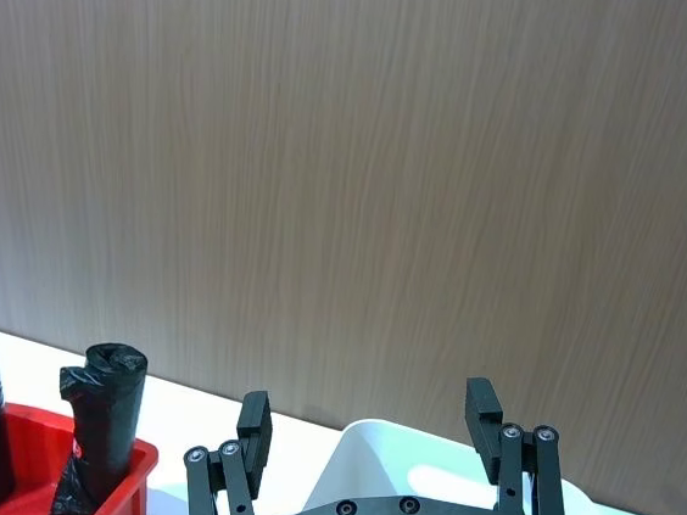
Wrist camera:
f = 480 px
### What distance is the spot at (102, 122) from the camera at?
50.1 centimeters or so.

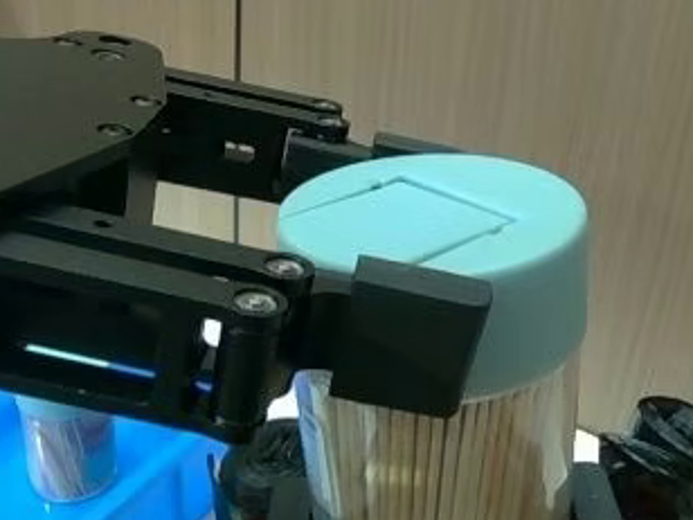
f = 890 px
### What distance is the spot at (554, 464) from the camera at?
13.5 centimeters or so.

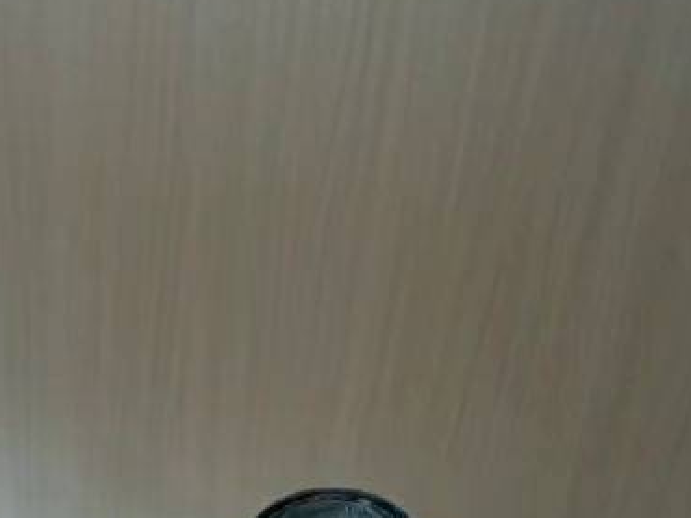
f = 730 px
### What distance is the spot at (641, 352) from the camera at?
44.1 centimeters or so.

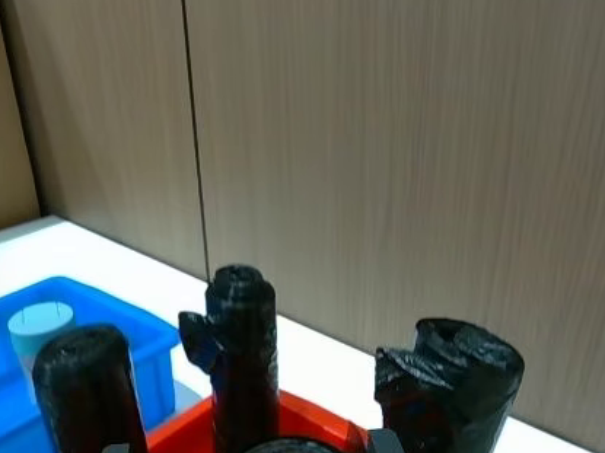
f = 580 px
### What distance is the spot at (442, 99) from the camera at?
42.0 centimeters or so.

